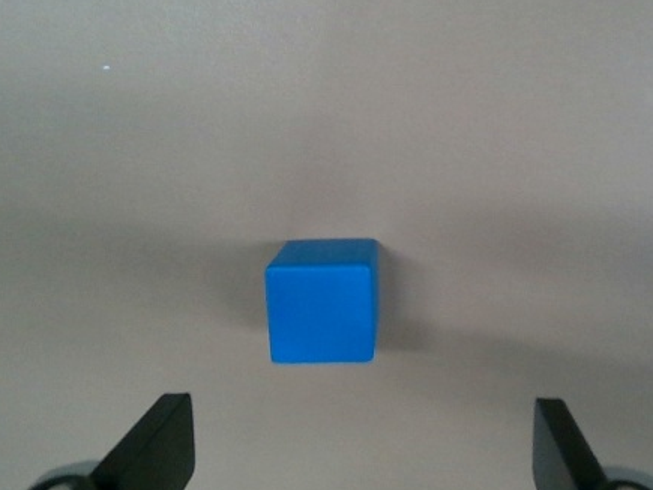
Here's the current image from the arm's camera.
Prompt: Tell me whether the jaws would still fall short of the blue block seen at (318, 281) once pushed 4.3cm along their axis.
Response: yes

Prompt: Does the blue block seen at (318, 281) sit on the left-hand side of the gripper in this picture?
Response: yes

